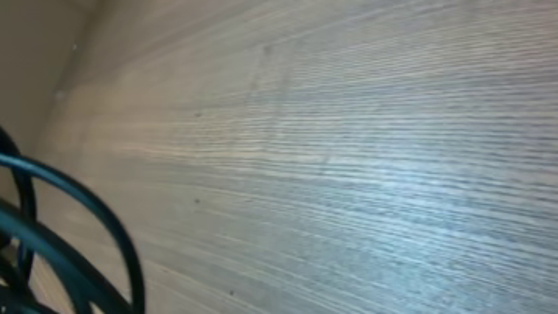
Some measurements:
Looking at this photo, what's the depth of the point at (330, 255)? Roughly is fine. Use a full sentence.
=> Relative to the camera, the point at (330, 255) sits at a depth of 259 millimetres.
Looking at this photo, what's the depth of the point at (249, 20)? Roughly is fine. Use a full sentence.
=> Relative to the camera, the point at (249, 20) sits at a depth of 425 millimetres.
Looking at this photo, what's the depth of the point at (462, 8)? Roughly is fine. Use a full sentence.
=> Relative to the camera, the point at (462, 8) sits at a depth of 261 millimetres.
